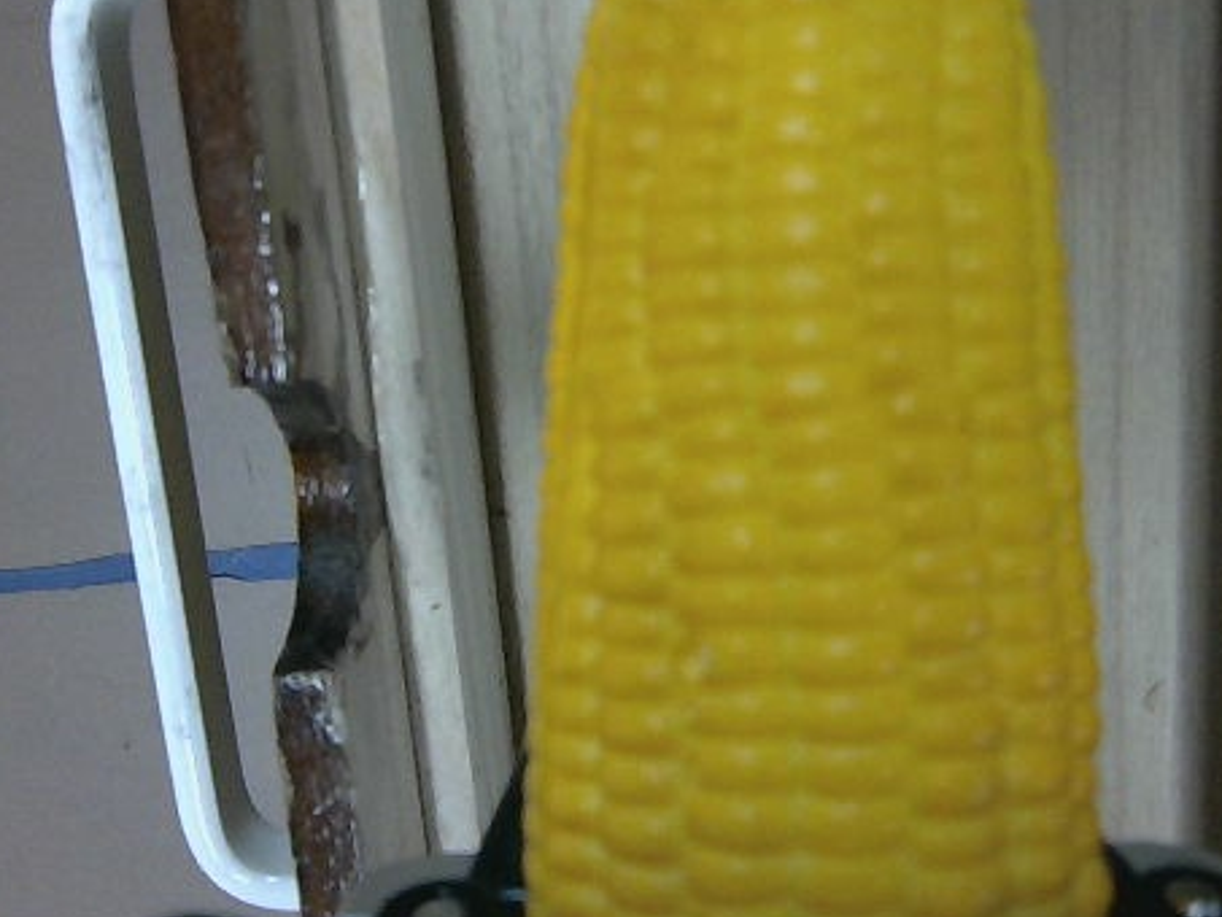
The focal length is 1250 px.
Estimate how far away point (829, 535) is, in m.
0.106
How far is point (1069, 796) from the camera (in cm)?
11.1
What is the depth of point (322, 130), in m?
0.160
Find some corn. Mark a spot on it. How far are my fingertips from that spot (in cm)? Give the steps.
Where the fingertips would meet: pixel (762, 781), depth ~ 16.0 cm
Corn: pixel (816, 678), depth ~ 10.5 cm
Ahead = object depth - fingertip depth = 10.5 - 16.0 = -5.5 cm
Right of the fingertips ~ 0.0 cm
Down from the fingertips ~ -2.9 cm
Distance = sqrt(ahead**2 + right**2 + down**2) = sqrt((-5.5)**2 + 0.0**2 + (-2.9)**2) = 6.2 cm
